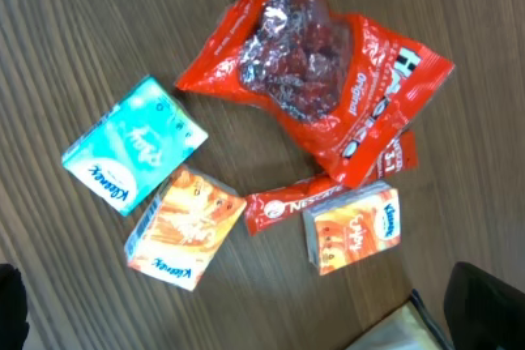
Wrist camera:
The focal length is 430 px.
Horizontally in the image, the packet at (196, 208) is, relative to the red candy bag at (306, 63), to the left.
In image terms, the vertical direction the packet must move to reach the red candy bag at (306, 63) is up.
